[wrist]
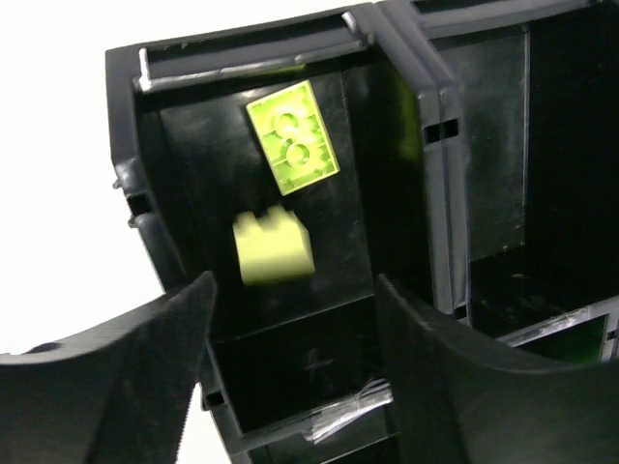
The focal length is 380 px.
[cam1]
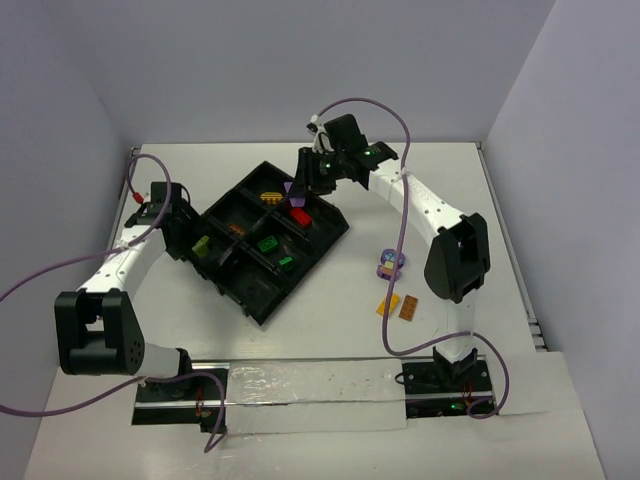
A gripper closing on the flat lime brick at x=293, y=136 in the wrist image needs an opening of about 3.3 centimetres.
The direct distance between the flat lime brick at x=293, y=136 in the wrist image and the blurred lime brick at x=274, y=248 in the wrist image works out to 5.7 centimetres.
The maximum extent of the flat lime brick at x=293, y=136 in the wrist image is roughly 4.7 centimetres.
